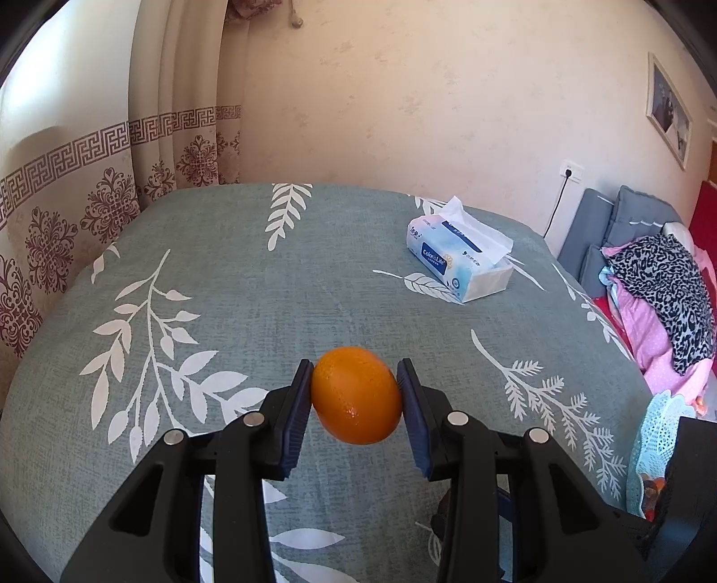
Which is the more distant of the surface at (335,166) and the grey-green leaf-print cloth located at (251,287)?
the surface at (335,166)
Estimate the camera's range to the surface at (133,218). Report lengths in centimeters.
36.6 centimeters
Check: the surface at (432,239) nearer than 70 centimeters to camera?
yes
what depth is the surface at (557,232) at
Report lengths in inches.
48.2 inches
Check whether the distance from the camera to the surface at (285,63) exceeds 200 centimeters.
no
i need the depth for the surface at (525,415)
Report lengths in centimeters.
20.1 centimeters
